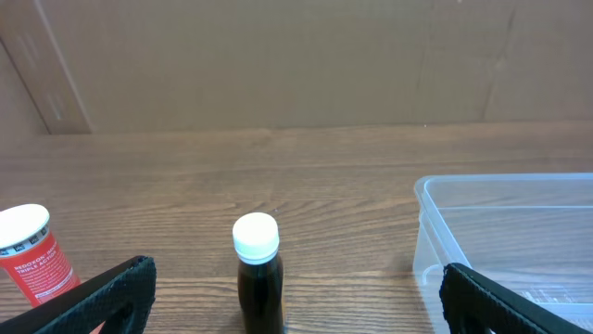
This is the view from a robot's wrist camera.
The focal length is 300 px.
Query: Does hugging the right side of the frame give less or more clearance from the container at column 507, row 223 than hugging the left side?
Result: less
Query: Swinging the camera right or left would put the container at column 507, row 223 closer to the centre of view. Which is it?
Result: right
